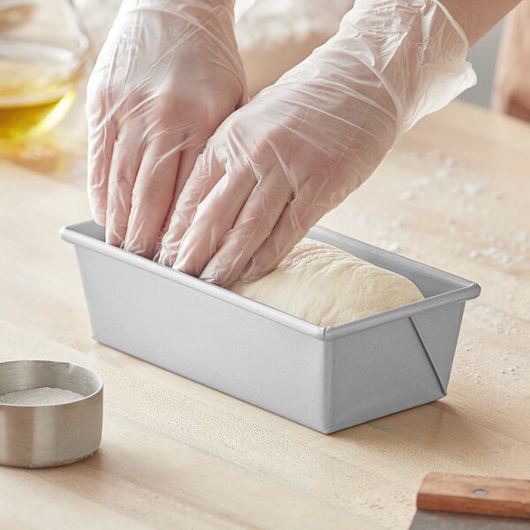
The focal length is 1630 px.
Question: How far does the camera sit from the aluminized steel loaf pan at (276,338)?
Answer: roughly 88.3cm

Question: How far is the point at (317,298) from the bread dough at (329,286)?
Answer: roughly 1.1cm

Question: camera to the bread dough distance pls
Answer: roughly 91.2cm

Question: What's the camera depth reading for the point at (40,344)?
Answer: roughly 98.9cm

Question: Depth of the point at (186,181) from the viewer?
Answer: roughly 97.4cm

